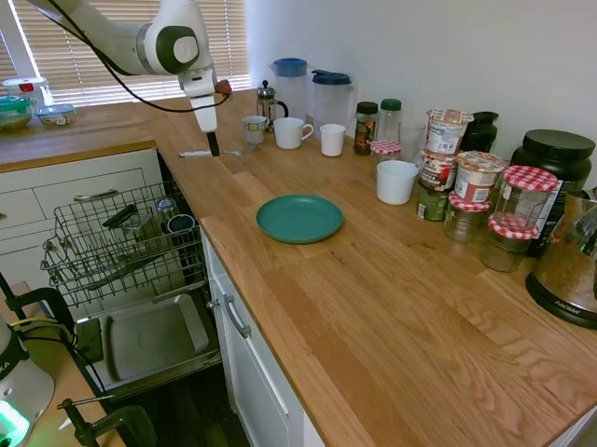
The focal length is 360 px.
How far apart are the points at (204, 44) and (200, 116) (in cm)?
15.2
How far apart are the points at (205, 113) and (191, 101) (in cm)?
3.7
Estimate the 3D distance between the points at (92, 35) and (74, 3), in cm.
15.4
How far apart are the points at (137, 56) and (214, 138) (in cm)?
25.8
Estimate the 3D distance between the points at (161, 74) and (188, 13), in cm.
13.4
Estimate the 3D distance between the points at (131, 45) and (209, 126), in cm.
20.7
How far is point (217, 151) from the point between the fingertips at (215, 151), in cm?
1.2
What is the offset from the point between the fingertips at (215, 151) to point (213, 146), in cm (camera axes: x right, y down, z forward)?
-0.2, -0.7, -2.3
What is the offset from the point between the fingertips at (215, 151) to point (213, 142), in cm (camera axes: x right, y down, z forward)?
0.0, -1.7, -3.3
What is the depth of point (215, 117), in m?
0.80
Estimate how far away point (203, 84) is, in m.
0.77
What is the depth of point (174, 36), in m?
0.68
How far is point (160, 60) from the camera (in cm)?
68.2
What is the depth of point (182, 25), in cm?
70.7
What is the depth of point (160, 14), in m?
0.70
